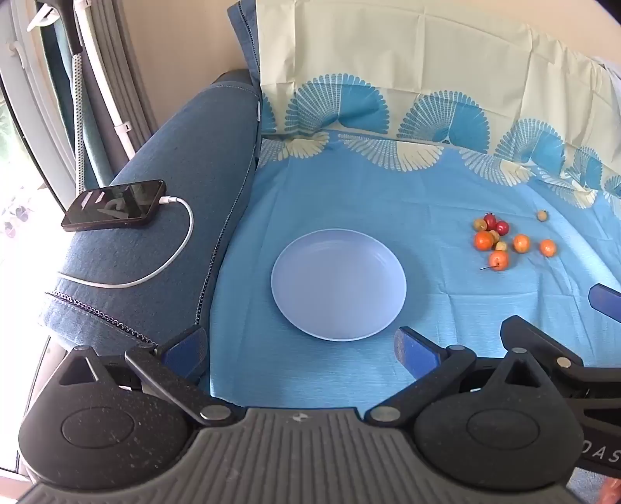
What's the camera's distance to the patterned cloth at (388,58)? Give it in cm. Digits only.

54.2

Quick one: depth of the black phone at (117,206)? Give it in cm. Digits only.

31.6

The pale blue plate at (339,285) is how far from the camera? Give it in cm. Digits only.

43.2

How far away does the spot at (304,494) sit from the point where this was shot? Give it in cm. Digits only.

3.8

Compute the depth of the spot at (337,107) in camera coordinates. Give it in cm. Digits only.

63.4

